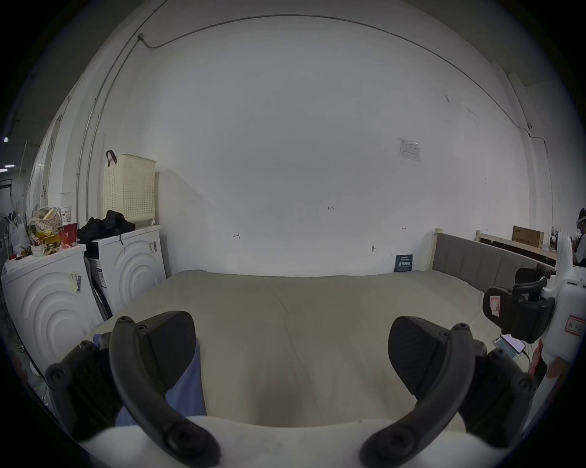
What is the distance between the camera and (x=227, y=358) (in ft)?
1.392

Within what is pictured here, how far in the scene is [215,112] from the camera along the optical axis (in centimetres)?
102.1

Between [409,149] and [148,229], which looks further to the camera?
[409,149]

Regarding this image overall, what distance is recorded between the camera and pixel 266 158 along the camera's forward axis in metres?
1.090

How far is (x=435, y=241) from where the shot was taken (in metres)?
1.130

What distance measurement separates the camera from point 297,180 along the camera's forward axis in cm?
111.4

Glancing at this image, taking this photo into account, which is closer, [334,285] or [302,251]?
[334,285]

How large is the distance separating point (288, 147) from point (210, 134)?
0.607 metres

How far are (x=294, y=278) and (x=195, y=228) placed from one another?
2.649 feet

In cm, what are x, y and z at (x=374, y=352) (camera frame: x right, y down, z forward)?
(26.9, 39.3, 44.7)

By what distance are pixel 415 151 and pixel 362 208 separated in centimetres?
70.2

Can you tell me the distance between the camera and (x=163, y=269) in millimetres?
1048

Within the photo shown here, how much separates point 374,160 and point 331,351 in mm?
1200

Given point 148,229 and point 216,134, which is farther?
point 216,134

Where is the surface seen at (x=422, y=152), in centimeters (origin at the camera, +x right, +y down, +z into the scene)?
(106.8, -68.6, 106.7)

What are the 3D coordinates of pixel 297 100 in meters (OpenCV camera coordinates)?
(0.028, -0.982, 1.016)

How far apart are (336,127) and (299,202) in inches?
23.93

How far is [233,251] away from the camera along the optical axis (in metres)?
1.184

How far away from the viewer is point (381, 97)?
3.253ft

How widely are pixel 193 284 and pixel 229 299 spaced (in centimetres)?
31.7

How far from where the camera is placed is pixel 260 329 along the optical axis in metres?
0.592
